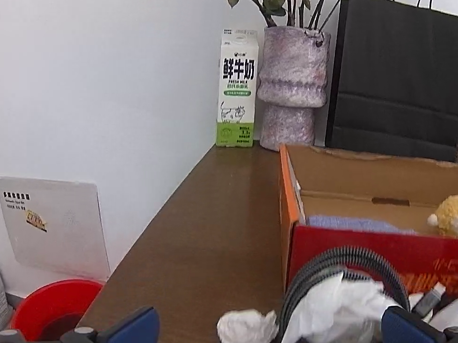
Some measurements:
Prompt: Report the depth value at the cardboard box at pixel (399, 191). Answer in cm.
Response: 47.6

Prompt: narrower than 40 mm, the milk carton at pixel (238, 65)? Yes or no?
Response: No

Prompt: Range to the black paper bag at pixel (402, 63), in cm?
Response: 56.7

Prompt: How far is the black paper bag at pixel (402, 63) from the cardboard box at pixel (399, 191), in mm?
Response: 273

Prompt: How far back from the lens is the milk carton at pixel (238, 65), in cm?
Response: 60.6

